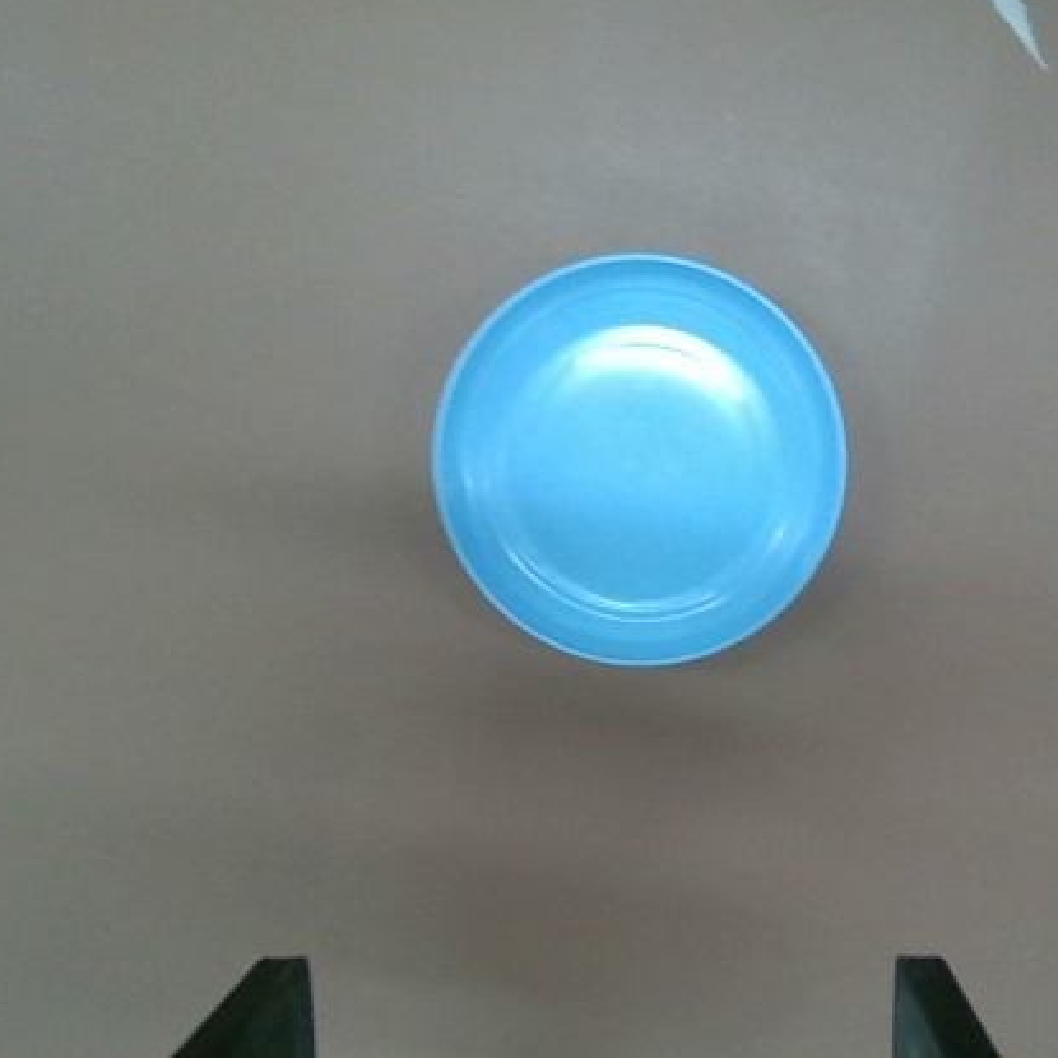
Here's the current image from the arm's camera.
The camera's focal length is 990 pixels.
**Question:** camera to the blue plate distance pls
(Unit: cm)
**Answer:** around 48.9 cm

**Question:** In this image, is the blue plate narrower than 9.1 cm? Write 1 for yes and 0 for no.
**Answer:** 0

